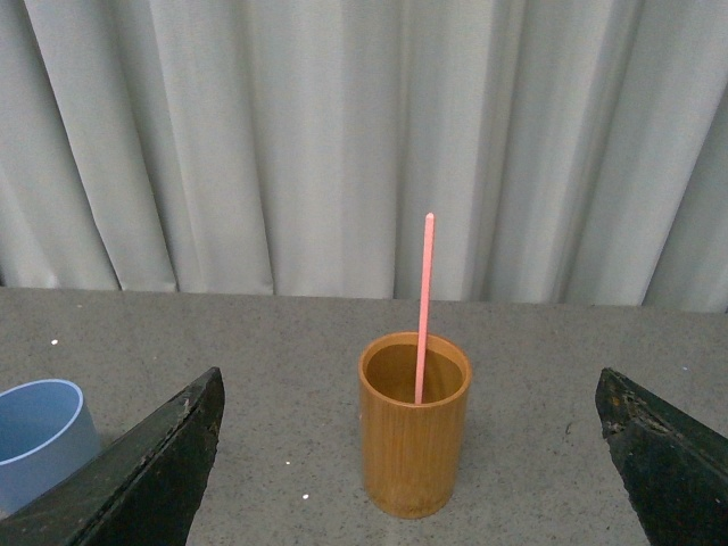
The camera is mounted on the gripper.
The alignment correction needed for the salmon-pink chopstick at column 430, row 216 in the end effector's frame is 0.043 m to the right and 0.065 m down.
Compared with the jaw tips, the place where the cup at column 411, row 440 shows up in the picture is lower.
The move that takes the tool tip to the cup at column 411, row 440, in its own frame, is 0.024 m to the right, 0.186 m down and 0.140 m forward.
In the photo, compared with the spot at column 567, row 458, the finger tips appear higher.
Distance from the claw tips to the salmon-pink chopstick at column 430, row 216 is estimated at 0.266 m.
